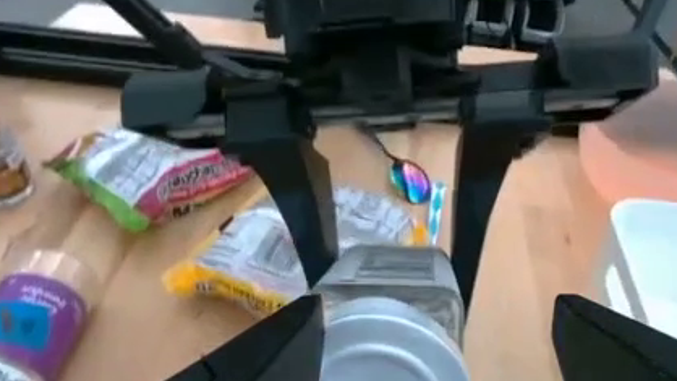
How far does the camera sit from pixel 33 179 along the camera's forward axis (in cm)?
41.2

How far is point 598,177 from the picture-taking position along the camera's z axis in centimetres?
40.7

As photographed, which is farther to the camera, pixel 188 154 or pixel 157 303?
pixel 188 154

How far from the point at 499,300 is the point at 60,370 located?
0.267m

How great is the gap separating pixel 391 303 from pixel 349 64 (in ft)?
0.299

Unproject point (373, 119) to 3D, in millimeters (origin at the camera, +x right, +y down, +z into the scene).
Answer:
(14, -26, 198)

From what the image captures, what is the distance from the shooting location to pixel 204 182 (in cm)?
39.7

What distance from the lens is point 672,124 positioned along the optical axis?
1.482 ft

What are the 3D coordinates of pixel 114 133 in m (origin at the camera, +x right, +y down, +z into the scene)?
(-0.167, -0.042, 0.412)

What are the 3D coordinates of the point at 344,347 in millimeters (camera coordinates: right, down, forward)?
(1, 33, 108)

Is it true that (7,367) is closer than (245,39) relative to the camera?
Yes

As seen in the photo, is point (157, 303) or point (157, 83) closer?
point (157, 83)

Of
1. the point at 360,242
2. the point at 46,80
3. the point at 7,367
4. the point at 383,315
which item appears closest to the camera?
the point at 383,315

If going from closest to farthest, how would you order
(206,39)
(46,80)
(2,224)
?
1. (2,224)
2. (46,80)
3. (206,39)

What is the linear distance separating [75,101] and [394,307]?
48.7 centimetres

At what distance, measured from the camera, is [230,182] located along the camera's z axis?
1.354 ft

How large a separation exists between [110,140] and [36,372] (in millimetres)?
192

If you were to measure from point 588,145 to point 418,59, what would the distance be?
0.293 m

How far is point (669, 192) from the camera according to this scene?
0.350 m

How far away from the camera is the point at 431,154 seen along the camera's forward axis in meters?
0.470

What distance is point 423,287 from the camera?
141mm

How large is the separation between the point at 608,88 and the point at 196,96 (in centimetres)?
13.8

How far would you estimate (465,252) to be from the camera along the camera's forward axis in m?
0.183
